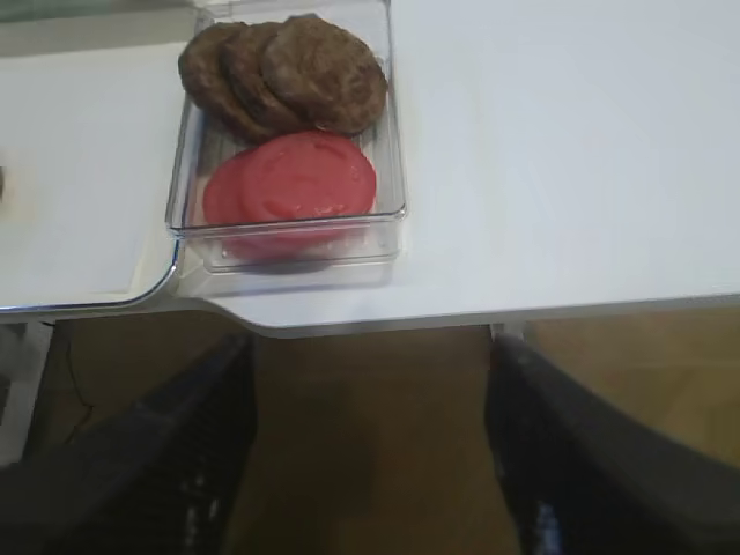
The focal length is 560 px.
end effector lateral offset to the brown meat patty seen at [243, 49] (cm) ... left: 7.8
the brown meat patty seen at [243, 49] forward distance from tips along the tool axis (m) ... 0.270
